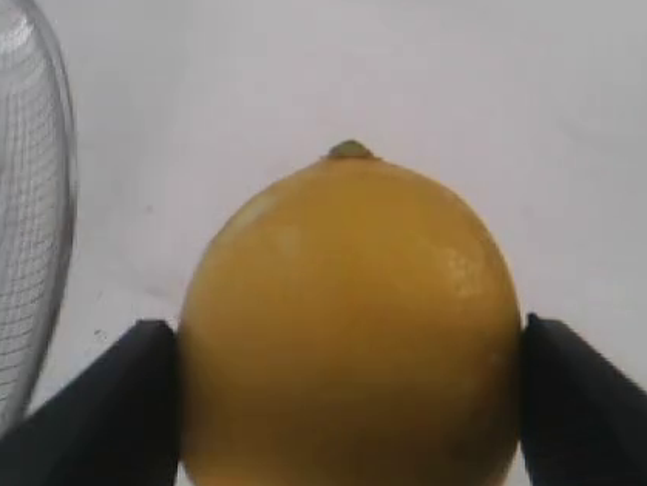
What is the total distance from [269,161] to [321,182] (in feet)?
0.898

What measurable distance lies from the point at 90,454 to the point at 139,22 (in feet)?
1.139

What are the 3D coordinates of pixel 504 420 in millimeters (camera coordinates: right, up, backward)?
(25, -25, -109)

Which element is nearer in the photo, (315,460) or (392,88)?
(315,460)

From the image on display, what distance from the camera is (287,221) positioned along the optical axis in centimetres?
10.7

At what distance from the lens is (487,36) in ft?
1.386

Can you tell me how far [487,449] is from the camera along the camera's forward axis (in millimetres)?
107

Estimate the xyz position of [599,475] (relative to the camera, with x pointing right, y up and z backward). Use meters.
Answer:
(0.032, -0.026, -0.090)

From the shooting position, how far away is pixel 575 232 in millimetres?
386

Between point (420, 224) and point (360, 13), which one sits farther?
point (360, 13)

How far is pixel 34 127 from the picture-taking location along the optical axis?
0.351 meters

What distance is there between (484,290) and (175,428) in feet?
0.165

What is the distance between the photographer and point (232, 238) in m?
0.111

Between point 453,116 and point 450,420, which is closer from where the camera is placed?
point 450,420

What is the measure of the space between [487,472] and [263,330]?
3.7cm

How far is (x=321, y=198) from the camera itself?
0.108 meters

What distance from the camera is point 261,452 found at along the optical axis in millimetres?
103

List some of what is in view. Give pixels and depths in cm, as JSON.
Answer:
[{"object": "yellow lemon", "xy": [349, 346], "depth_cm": 9.9}]
